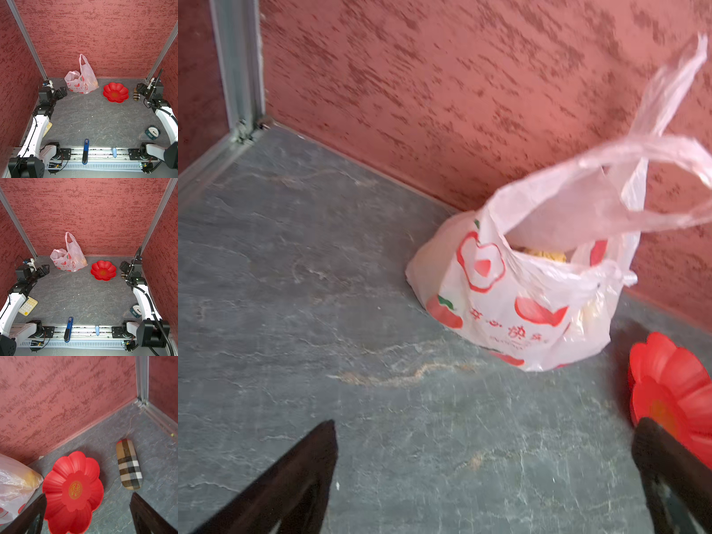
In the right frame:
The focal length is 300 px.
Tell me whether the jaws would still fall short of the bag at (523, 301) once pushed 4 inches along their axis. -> yep
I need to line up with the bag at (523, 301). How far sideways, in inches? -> Just about 1.4 inches to the right.
